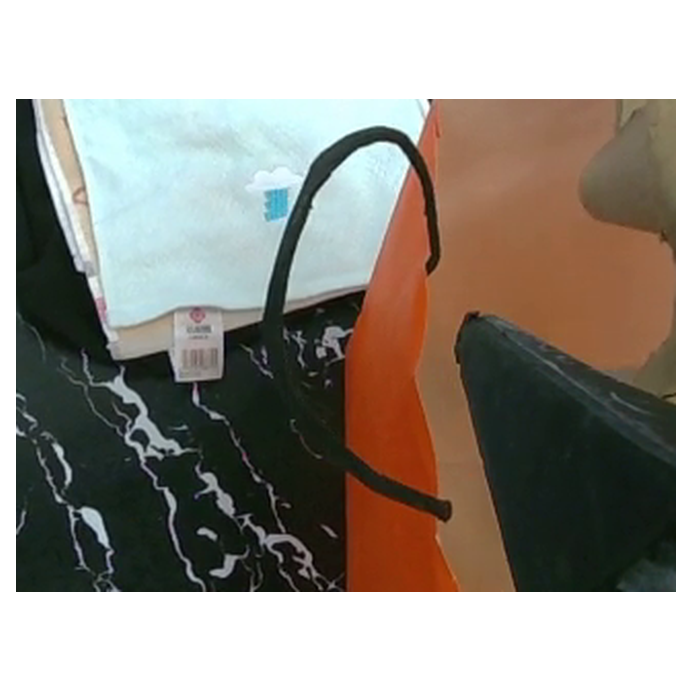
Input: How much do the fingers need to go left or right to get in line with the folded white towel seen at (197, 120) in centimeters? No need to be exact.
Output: 3 cm to the left
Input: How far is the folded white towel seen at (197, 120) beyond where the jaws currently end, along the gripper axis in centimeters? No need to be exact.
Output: 32 cm
